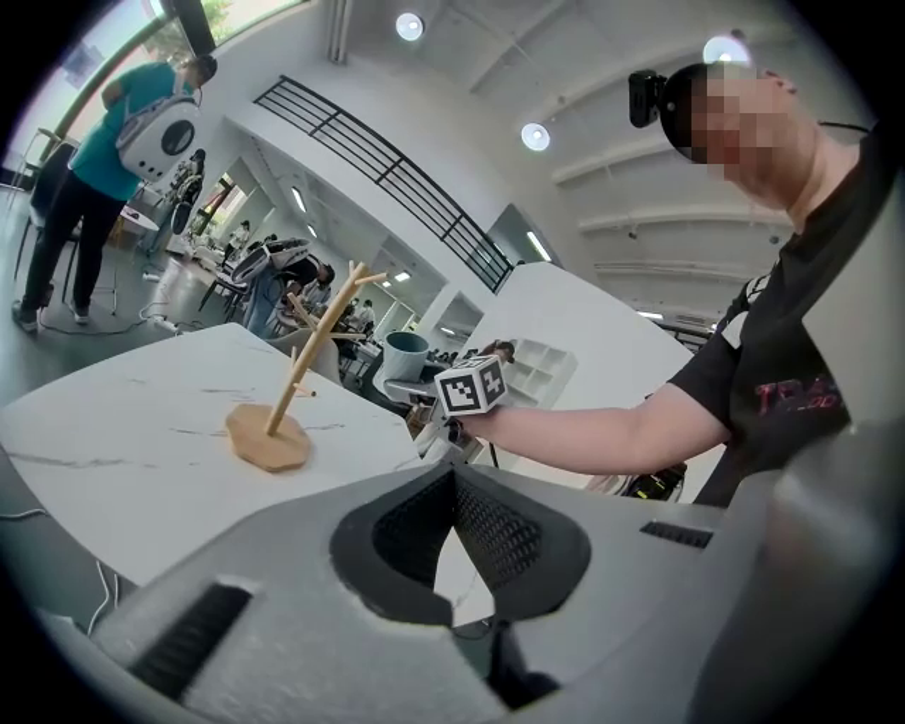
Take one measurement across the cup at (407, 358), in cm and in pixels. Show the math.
True size: about 7.3 cm
Edges: (383, 358), (426, 358)
Size in pixels = 426 - 383 = 43 px
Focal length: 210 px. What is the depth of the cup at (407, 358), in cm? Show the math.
Distance = focal length * true size / size in pixels = 210 * 7.3 / 43 = 35.7 cm
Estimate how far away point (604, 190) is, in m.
3.270
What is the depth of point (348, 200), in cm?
273.6
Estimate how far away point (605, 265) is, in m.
5.064
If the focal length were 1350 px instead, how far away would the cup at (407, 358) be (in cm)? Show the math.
Distance = focal length * true size / size in pixels = 1350 * 7.3 / 43 = 229.2 cm
